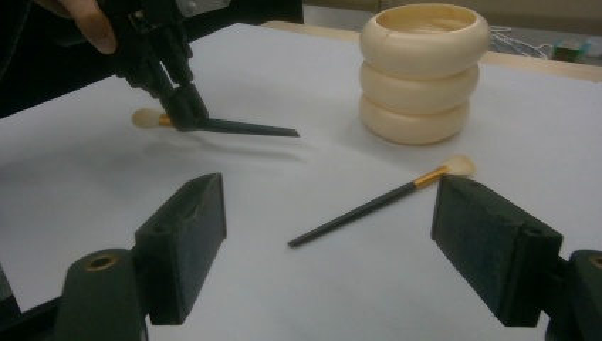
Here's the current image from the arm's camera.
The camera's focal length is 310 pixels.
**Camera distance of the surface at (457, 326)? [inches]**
7 in.

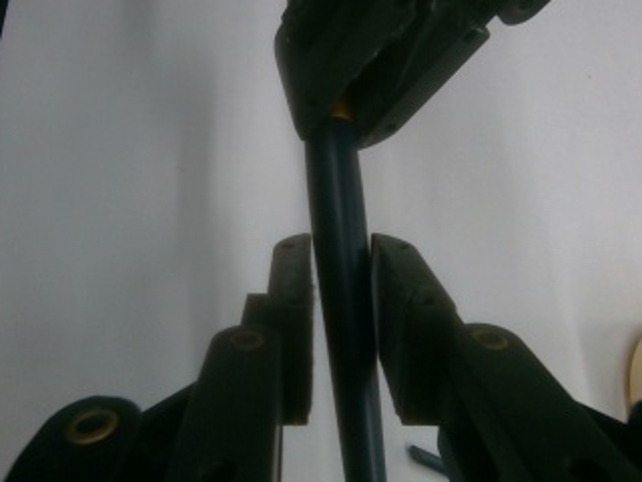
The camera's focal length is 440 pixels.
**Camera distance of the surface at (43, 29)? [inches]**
5 in.

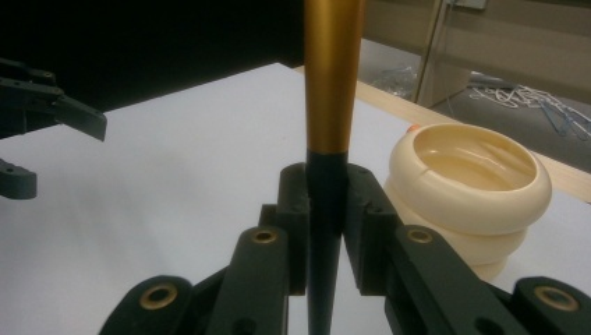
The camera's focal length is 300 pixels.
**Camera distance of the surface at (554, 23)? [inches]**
45 in.

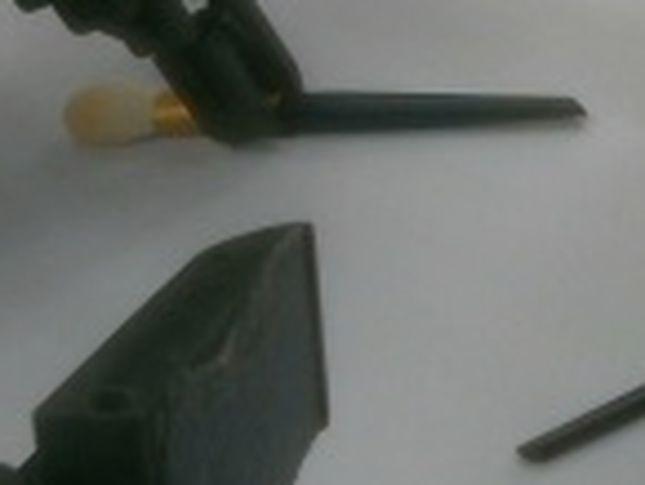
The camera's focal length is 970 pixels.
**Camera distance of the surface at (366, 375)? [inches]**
10 in.

